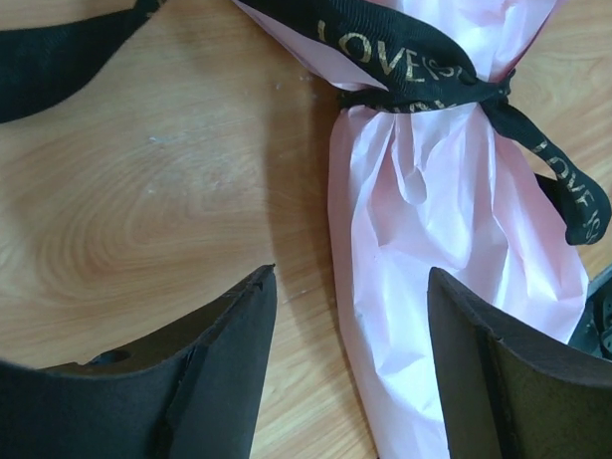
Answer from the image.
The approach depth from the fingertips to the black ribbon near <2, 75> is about 3.1 centimetres.
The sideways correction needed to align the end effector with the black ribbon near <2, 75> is 10.2 centimetres left.
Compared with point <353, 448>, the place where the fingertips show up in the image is higher.
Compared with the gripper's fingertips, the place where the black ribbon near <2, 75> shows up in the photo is higher.
